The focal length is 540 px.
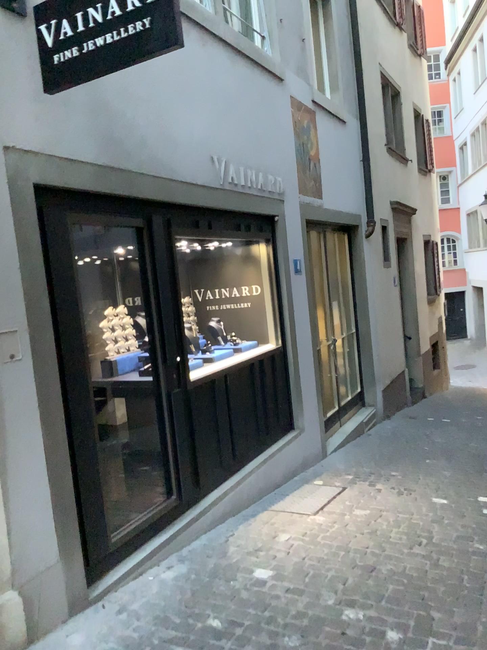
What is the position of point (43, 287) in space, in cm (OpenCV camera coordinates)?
(-97, -15, 264)

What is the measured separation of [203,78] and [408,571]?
358 cm

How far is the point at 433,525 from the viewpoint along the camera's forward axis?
374cm

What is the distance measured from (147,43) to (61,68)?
52cm

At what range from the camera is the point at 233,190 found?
14.4ft

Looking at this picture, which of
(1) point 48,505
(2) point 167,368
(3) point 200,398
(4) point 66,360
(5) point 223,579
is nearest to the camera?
(1) point 48,505

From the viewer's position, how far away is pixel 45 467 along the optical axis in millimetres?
2559

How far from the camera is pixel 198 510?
3721 mm

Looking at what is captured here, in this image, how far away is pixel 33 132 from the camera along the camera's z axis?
103 inches

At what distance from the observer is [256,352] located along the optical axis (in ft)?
14.9

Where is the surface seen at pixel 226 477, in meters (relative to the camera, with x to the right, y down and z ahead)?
(-0.13, 1.22, 4.16)

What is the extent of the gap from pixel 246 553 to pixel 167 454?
78 cm

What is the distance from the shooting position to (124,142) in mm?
3219

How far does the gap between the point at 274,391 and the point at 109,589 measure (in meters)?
2.45

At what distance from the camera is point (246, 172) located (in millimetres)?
4590

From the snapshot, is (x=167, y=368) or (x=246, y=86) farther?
(x=246, y=86)

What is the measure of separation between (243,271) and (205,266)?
0.57 meters

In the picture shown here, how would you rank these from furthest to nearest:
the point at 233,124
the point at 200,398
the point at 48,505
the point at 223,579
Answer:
the point at 233,124 → the point at 200,398 → the point at 223,579 → the point at 48,505

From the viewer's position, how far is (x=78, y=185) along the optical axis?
289cm

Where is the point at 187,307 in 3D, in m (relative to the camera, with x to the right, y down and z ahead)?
(-0.38, -0.07, 3.80)

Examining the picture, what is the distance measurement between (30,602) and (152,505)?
1032 millimetres

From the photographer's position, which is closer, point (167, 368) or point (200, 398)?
point (167, 368)

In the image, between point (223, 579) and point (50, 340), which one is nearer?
point (50, 340)
